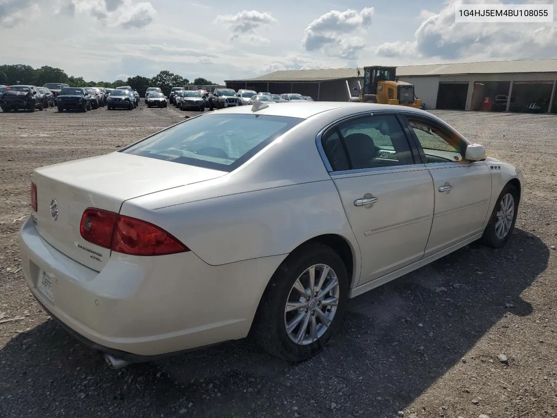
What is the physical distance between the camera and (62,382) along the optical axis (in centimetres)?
253

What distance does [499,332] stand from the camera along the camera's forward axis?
3.22m

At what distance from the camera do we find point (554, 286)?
399 centimetres

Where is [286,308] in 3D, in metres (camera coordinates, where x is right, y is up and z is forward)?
(0.05, -0.61, 2.63)

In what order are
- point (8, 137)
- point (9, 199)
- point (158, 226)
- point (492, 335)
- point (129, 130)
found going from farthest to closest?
point (129, 130) → point (8, 137) → point (9, 199) → point (492, 335) → point (158, 226)

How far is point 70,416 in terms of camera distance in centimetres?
228

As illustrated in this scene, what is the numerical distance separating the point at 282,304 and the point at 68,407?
128cm

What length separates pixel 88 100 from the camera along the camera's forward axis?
30453 mm

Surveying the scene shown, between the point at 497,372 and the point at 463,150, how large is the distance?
2.14m

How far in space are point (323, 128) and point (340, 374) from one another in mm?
1622

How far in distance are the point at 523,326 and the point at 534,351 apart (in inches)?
13.2

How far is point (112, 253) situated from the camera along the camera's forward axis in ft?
6.97

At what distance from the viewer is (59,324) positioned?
2.43 m

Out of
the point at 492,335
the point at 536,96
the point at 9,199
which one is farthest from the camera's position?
the point at 536,96

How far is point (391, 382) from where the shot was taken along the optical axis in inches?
105

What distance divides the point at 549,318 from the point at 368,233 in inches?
68.2

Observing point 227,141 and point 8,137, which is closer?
point 227,141

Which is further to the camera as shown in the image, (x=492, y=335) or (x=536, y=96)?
(x=536, y=96)

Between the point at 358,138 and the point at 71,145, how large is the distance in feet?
34.9

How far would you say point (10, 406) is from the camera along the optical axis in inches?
91.9

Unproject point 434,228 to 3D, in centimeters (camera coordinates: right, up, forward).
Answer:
(131, -16, 364)

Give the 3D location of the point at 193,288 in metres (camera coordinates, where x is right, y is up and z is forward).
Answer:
(-0.43, -0.40, 2.18)

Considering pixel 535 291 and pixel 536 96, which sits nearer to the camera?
pixel 535 291
